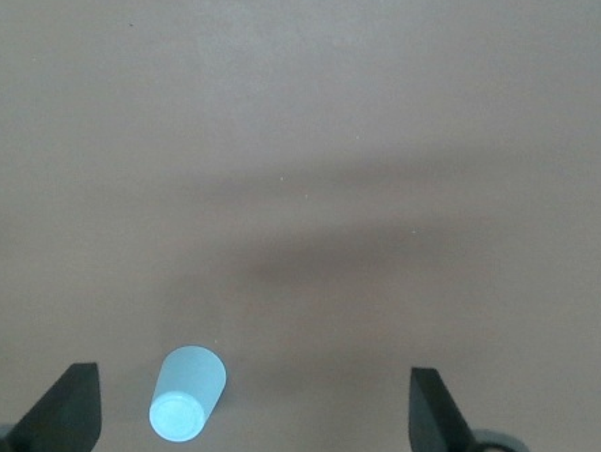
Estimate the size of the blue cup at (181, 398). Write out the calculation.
Actual size: about 10.0 cm
Opposite edges: (163, 436), (206, 348)
Size in pixels = sqrt((206 - 163)^2 + (436 - 348)^2) = 98 px
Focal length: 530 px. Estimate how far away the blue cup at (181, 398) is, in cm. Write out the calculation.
Distance = focal length * actual size / size in pixels = 530 * 10.0 / 98 = 54.1 cm
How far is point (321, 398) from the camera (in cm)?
61.0
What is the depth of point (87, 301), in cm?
59.3
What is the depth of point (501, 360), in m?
0.60
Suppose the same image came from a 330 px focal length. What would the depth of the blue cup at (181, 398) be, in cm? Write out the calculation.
Distance = focal length * actual size / size in pixels = 330 * 10.0 / 98 = 33.7 cm
